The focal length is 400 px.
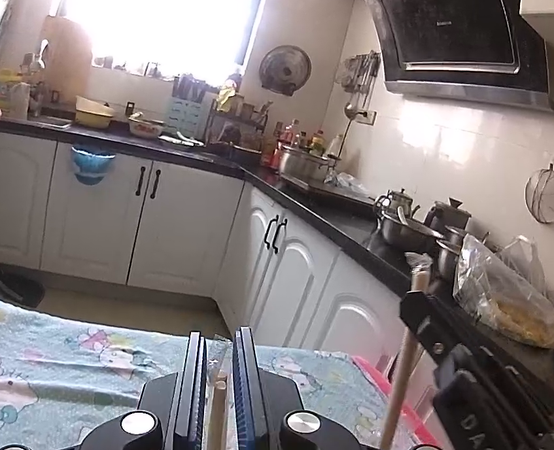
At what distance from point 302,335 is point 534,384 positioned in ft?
2.446

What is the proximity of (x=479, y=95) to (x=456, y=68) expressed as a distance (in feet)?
0.483

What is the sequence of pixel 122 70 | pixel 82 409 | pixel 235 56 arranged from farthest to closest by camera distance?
pixel 235 56 → pixel 122 70 → pixel 82 409

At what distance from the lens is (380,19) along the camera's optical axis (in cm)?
161.3

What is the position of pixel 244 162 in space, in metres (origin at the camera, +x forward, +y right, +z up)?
(2.004, -0.156, 0.313)

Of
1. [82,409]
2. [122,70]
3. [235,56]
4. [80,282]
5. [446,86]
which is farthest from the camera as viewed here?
[235,56]

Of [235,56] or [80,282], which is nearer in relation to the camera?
[80,282]

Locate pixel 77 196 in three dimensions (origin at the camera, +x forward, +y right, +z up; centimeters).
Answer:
(153.1, -82.1, 12.9)

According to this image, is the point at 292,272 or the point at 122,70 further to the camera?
the point at 122,70

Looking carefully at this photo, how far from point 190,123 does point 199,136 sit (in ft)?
0.295

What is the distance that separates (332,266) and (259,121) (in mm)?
1348

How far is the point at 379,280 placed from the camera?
89.1 centimetres

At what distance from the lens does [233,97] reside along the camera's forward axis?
2.107m

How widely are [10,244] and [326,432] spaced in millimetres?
1824

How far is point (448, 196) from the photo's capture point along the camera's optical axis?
1.438 m

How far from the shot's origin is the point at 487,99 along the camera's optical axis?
1.232 metres

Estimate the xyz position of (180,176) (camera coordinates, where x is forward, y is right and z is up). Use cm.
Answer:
(167.7, -40.7, 20.8)

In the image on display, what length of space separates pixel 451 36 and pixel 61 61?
1.839 metres

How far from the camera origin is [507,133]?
3.966 ft

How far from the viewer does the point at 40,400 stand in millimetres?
376

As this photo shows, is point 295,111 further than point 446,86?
Yes

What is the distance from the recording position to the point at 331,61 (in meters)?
2.325

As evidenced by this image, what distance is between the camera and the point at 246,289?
1.575 meters
